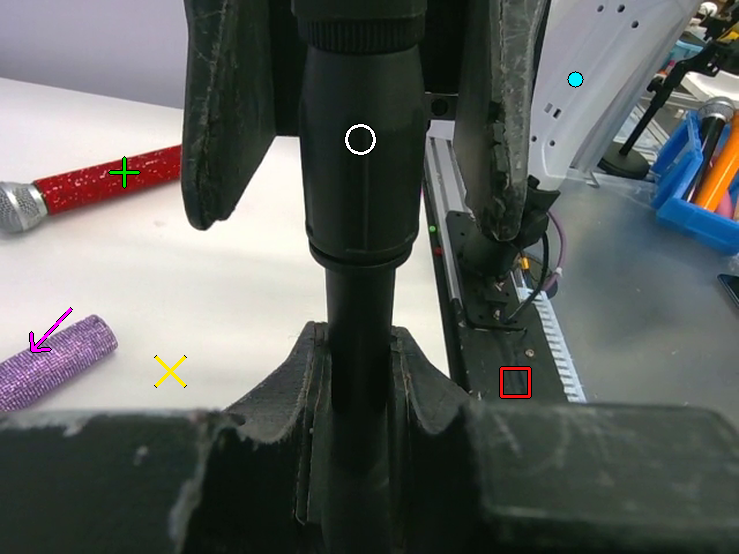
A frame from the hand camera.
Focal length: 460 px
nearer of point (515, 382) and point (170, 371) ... point (170, 371)
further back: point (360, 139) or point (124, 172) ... point (124, 172)
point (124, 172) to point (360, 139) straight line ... 20.6 in
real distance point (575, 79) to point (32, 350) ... 20.0 in
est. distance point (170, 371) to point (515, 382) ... 13.1 in
